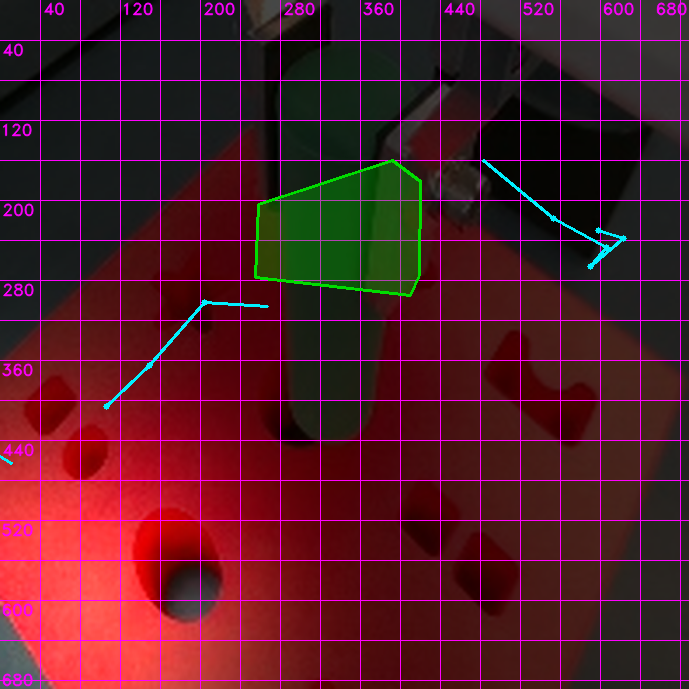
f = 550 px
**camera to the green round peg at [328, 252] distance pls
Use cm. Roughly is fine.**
13 cm

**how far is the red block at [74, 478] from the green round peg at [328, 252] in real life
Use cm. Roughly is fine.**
14 cm

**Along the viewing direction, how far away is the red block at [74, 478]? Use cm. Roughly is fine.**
21 cm

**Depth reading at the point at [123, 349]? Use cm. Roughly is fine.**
23 cm

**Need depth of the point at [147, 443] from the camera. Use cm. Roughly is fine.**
21 cm

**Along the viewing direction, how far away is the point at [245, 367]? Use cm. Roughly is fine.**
23 cm

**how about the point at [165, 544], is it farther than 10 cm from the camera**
Yes

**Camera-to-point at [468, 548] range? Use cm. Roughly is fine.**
21 cm

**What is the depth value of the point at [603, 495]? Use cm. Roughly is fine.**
22 cm

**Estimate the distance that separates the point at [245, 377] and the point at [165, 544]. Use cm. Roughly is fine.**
6 cm

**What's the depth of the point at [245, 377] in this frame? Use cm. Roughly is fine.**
23 cm

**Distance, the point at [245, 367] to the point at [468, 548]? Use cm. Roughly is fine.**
10 cm

